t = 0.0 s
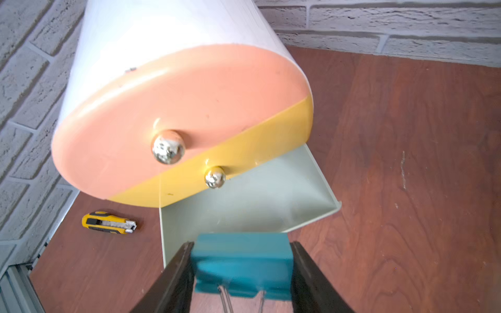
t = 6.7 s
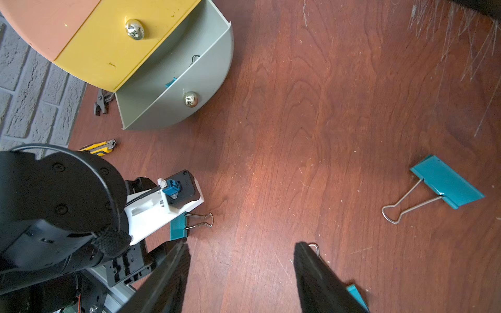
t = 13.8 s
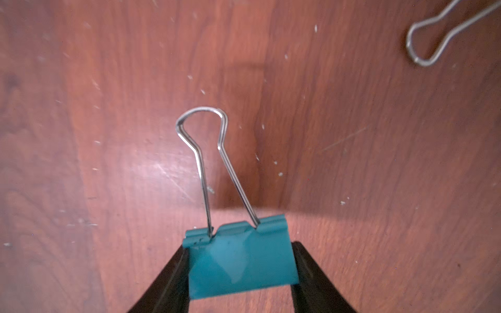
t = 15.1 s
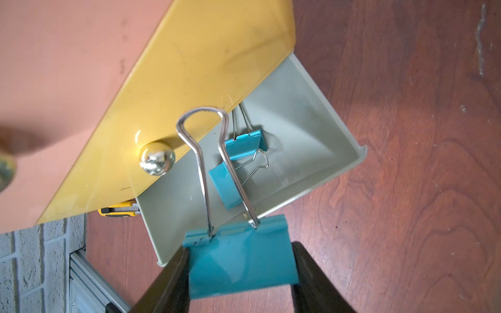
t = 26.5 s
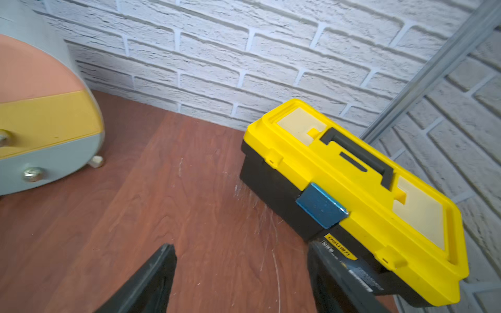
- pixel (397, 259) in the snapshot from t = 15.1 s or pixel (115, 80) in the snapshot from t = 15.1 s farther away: pixel (397, 259) in the snapshot from t = 15.1 s
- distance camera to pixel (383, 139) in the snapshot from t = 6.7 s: 0.224 m
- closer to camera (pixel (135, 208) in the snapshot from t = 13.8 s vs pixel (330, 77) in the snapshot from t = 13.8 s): pixel (330, 77) in the snapshot from t = 13.8 s
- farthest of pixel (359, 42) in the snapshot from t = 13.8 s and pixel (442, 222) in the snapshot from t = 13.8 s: pixel (442, 222) in the snapshot from t = 13.8 s
